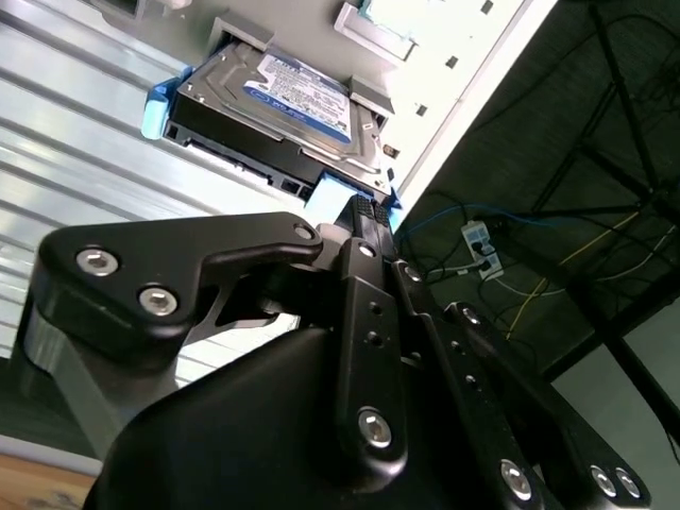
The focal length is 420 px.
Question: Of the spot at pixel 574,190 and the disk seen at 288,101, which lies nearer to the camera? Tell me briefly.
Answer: Should be the disk seen at 288,101.

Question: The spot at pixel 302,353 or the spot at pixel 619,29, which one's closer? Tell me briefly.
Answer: Looks like the spot at pixel 302,353.

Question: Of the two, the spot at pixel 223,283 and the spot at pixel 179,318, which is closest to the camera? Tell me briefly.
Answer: Looks like the spot at pixel 179,318.

